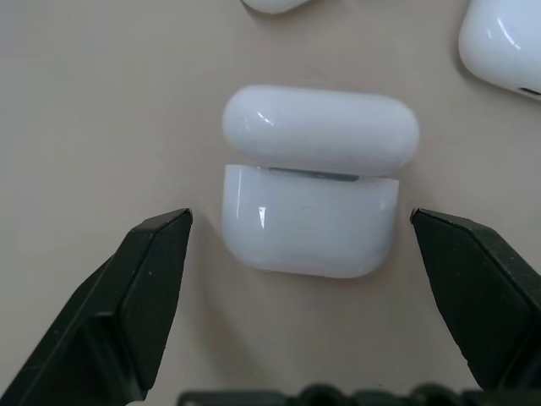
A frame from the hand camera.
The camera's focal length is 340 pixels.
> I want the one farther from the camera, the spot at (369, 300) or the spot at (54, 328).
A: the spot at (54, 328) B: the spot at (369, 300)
B
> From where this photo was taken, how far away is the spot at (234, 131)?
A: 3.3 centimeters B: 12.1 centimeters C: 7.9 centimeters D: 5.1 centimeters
C
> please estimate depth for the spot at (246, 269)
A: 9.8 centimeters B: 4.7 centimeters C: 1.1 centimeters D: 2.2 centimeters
A
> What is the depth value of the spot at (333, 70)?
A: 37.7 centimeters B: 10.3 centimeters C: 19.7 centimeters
B
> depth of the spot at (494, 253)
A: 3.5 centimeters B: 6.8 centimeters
B
